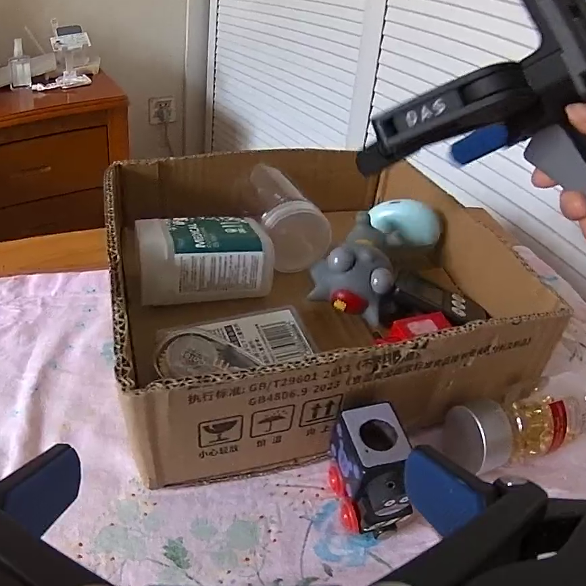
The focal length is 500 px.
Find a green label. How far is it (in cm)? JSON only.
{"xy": [218, 236], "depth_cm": 31.2}
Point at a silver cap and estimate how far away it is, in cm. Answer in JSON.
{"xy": [481, 437], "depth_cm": 23.0}
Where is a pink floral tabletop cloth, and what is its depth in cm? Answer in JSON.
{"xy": [6, 363], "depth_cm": 30.4}
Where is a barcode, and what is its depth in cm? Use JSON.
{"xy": [235, 339], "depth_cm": 29.1}
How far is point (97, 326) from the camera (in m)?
0.335
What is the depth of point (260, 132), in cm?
119.6
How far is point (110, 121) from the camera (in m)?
1.004
